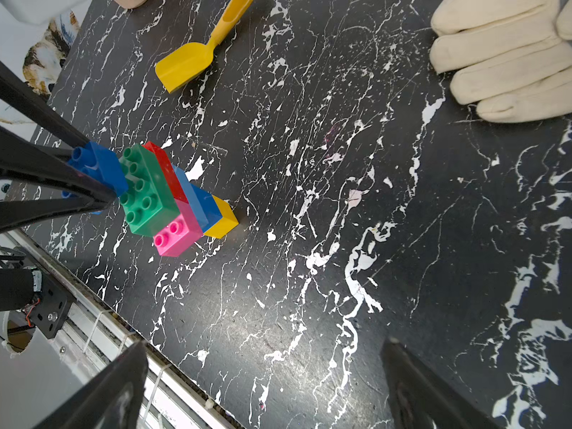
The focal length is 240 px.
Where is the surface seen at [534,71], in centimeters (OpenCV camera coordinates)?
(21.1, -11.4, 22.5)

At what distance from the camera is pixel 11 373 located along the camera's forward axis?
14.40 inches

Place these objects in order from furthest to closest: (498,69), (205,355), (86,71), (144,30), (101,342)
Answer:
(86,71) > (144,30) > (101,342) > (205,355) > (498,69)

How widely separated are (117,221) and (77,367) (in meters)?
0.207

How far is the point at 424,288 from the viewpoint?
0.229 m

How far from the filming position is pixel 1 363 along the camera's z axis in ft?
1.239

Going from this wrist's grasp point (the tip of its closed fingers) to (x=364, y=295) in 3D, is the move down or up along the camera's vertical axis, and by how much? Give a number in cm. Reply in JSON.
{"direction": "down", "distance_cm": 2.3}

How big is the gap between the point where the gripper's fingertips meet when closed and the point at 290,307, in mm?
171

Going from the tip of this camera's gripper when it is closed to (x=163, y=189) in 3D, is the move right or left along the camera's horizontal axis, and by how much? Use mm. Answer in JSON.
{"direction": "left", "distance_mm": 86}

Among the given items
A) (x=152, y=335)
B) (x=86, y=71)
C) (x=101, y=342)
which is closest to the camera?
(x=152, y=335)

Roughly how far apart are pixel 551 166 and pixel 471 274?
10.7 cm

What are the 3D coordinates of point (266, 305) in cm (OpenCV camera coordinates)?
(-2.3, 9.6, 26.8)

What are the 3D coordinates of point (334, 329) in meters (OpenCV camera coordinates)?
(0.047, 0.108, 0.243)

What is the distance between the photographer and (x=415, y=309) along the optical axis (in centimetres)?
22.8

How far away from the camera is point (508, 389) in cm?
20.0

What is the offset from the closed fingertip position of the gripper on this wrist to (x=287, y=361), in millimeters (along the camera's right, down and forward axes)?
(8, 92, 155)

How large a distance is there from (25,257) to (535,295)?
0.701m

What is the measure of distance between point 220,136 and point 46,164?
0.818 feet

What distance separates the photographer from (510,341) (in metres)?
0.206

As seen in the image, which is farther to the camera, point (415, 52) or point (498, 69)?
point (415, 52)

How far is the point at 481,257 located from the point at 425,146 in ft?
0.353

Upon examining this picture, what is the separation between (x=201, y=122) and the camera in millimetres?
350

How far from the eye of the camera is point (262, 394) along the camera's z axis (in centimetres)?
25.0

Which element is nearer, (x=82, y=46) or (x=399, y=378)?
(x=399, y=378)

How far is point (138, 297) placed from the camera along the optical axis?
322 mm

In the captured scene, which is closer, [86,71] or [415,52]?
[415,52]

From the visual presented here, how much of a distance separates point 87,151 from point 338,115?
247mm
